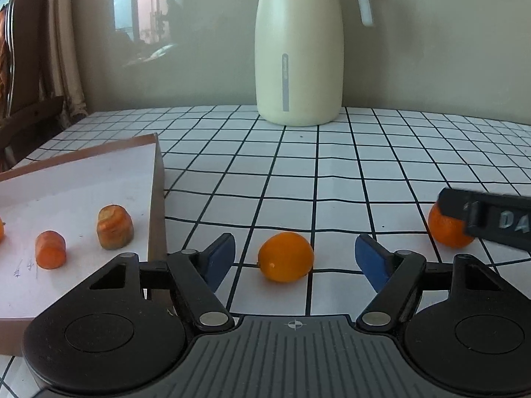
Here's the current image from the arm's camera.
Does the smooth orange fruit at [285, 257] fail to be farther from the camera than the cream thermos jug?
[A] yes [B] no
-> A
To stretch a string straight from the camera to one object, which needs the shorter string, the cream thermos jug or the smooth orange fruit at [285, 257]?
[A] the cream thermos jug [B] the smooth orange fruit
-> B
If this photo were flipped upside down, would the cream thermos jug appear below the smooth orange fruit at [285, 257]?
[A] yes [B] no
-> A
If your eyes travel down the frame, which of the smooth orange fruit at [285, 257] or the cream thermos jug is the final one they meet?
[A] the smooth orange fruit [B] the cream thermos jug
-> A
